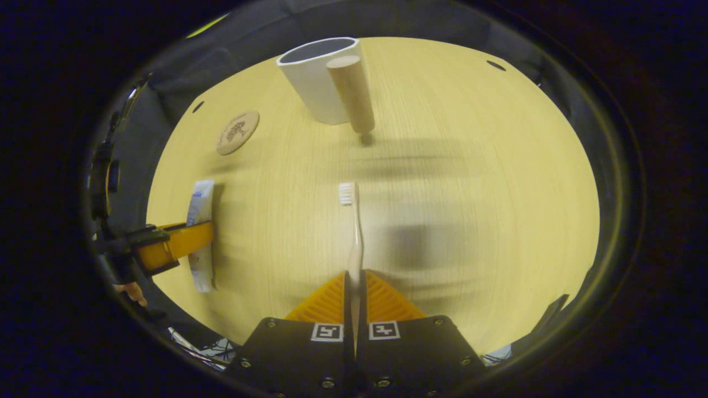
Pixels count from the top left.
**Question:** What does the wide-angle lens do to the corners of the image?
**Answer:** It leaves them dark

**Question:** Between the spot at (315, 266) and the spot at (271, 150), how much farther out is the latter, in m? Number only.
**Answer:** 0.044

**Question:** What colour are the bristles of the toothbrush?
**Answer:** White

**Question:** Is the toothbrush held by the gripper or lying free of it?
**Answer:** Held by the gripper

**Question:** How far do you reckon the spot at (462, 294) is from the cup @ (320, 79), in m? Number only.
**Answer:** 0.245

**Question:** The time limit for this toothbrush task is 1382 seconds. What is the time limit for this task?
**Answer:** The time limit is 1382 seconds.

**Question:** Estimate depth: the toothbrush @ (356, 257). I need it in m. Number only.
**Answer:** 0.139

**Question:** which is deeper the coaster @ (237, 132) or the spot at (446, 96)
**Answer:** coaster @ (237, 132)

